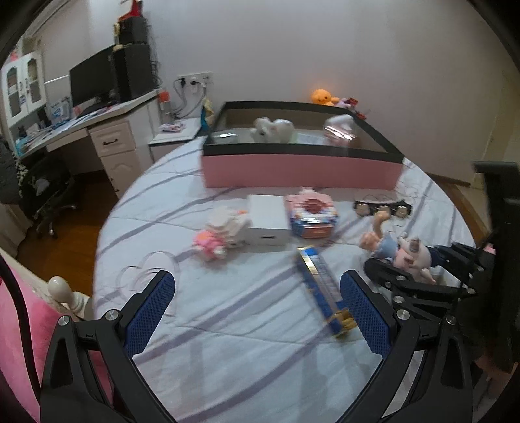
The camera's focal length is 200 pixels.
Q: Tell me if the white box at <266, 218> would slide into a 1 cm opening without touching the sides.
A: No
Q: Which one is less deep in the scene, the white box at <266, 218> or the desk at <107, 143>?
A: The white box
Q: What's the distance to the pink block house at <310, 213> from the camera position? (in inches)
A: ~7 in
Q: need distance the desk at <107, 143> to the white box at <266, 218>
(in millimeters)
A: ~1128 mm
